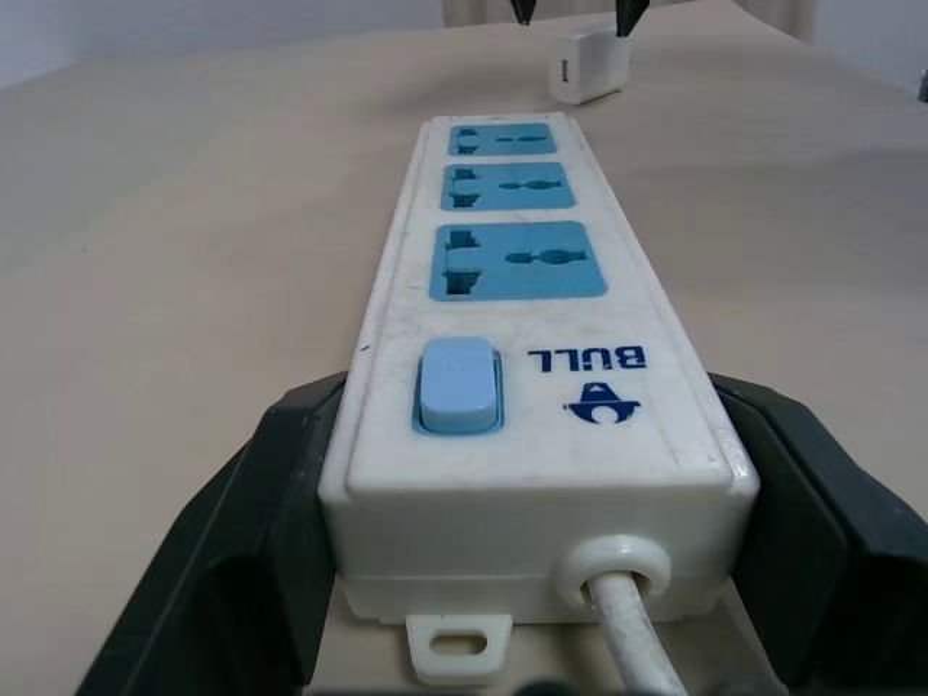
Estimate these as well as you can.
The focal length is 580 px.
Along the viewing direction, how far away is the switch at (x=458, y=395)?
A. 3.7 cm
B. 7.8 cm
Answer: B
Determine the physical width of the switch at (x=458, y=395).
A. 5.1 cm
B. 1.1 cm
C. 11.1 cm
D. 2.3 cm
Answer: B
